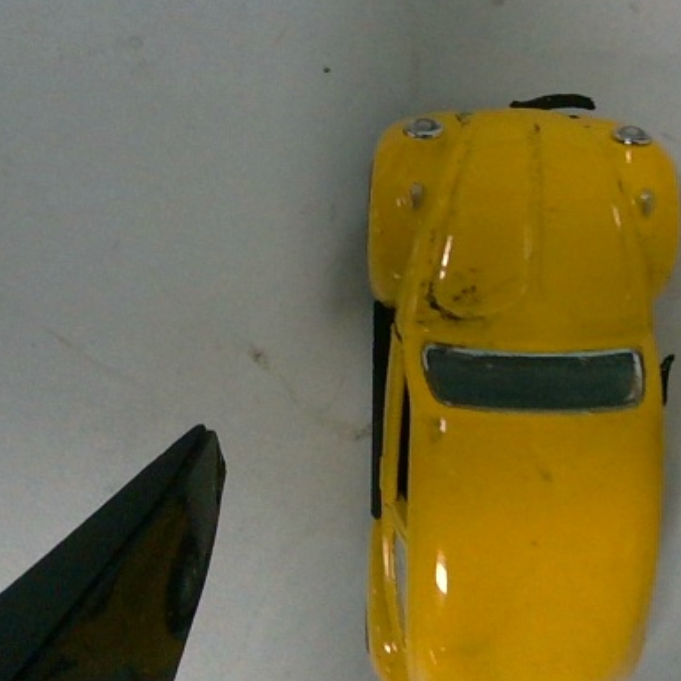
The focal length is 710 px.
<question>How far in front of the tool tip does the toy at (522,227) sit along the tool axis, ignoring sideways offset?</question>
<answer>0.9 cm</answer>
